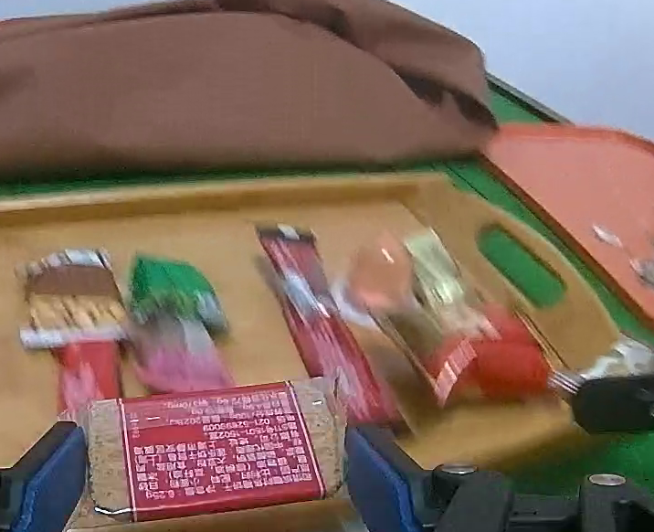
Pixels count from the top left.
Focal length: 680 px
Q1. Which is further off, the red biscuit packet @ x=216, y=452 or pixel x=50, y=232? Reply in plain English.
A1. Given the red biscuit packet @ x=216, y=452 and pixel x=50, y=232, the farther one from the lens is pixel x=50, y=232.

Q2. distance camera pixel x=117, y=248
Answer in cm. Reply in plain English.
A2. Relative to the camera, pixel x=117, y=248 sits at a depth of 38.9 cm.

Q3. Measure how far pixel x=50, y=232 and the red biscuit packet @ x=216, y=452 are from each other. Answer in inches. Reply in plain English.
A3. Taking depth into account, pixel x=50, y=232 and the red biscuit packet @ x=216, y=452 are 11.4 in apart.

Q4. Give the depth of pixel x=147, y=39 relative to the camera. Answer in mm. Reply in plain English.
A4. From where the picture was taken, pixel x=147, y=39 is about 544 mm away.

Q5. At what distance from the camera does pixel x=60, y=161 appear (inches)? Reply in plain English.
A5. Pixel x=60, y=161 appears at a camera distance of 18.1 in.

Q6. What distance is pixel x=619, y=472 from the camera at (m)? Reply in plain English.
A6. Pixel x=619, y=472 has a depth from the camera of 0.307 m.

